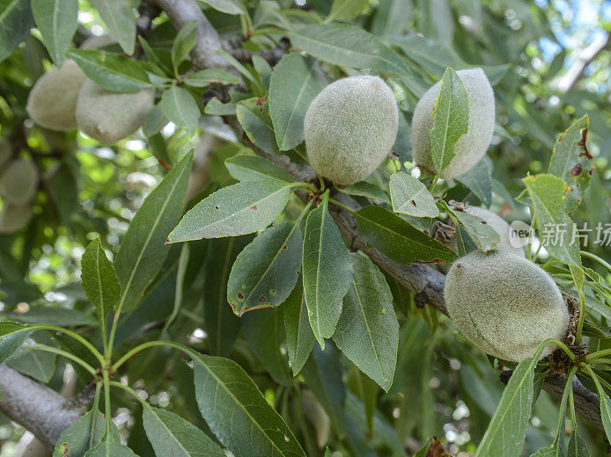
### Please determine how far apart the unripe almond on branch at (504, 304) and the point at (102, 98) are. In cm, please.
17.1 cm.

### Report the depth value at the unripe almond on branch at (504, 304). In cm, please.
21.6 cm.

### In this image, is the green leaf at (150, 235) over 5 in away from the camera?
Yes.

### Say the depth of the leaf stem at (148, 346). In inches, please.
10.7 in.

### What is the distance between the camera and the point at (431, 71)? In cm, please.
30.5 cm.

